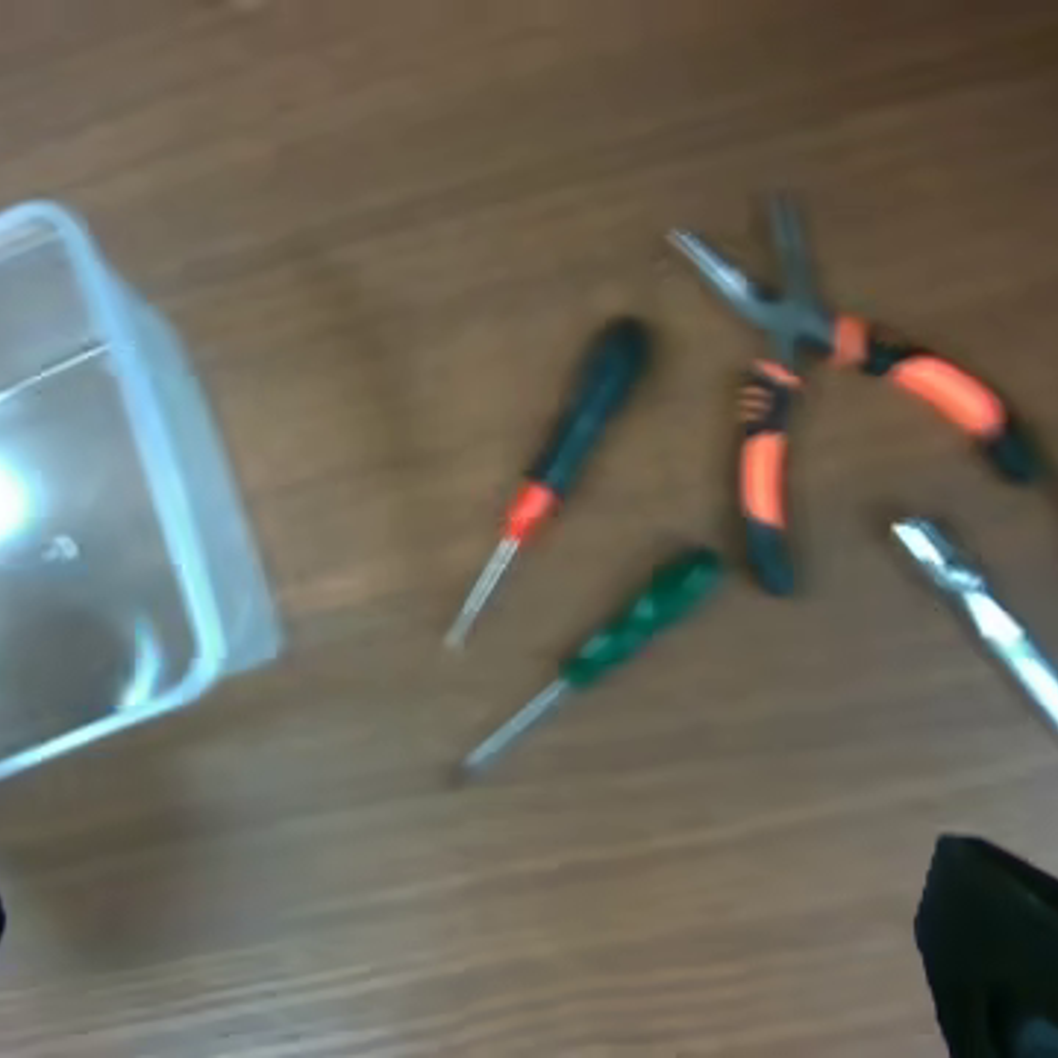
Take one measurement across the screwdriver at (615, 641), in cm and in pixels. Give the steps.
True size ≈ 13.3 cm
Endpoints: (461, 776), (716, 554)
Size in pixels = √((716 - 461)² + (776 - 554)²) = 338 px
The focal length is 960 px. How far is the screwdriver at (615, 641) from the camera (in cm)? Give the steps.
Distance from the camera = focal length · true size / size in pixels = 960 · 13.3 / 338 = 37.8 cm
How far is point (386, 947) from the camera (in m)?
0.380
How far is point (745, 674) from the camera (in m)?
0.371
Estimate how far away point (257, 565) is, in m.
0.405
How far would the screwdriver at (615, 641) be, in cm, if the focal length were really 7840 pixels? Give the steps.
Distance from the camera = focal length · true size / size in pixels = 7840 · 13.3 / 338 = 308.5 cm
